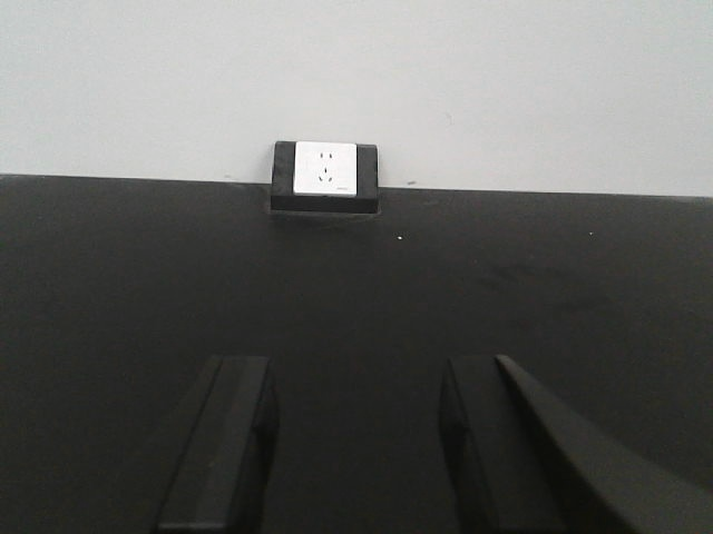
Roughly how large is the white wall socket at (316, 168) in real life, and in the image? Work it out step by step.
Physical span ≈ 8.5 cm
Edge pixels: (295, 167), (356, 170)
Span in the image = √((356 - 295)² + (170 - 167)²) = 61 px
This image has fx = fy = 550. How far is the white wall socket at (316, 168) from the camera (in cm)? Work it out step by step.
Depth = focal length · physical span / span in the image = 550 · 8.5 / 61 = 76.6 cm
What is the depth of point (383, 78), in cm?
75.5
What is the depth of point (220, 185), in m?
0.81
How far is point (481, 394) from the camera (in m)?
0.10
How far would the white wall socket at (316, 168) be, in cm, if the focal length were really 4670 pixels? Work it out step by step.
Depth = focal length · physical span / span in the image = 4670 · 8.5 / 61 = 650.7 cm
